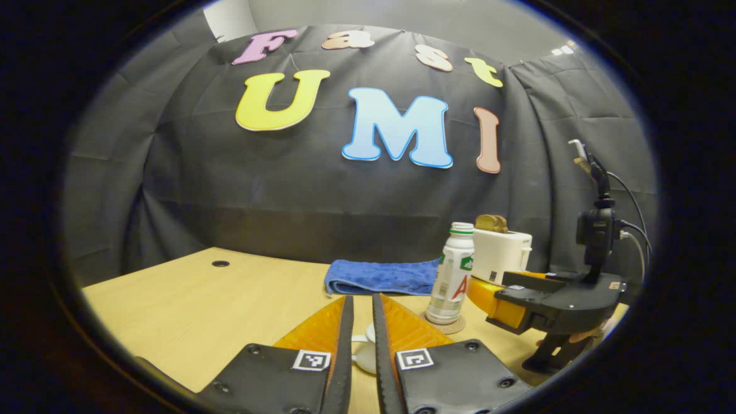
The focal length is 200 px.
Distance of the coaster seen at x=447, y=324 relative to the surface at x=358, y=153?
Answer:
A straight line from the surface at x=358, y=153 to the coaster seen at x=447, y=324 would be 65.4 cm long.
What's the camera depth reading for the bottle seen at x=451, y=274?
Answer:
The photo places the bottle seen at x=451, y=274 at a depth of 29.3 cm.
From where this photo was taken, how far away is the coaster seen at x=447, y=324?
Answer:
The depth of the coaster seen at x=447, y=324 is 29.4 cm.
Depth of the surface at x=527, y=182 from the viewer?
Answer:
The photo places the surface at x=527, y=182 at a depth of 71.8 cm.
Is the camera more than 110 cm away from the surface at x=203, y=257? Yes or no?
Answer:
No.
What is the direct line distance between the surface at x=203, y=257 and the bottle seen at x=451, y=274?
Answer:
The segment joining the surface at x=203, y=257 and the bottle seen at x=451, y=274 has a length of 76.6 cm.
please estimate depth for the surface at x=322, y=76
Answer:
The camera is separated from the surface at x=322, y=76 by 69.5 cm.
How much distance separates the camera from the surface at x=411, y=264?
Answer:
The depth of the surface at x=411, y=264 is 66.5 cm.
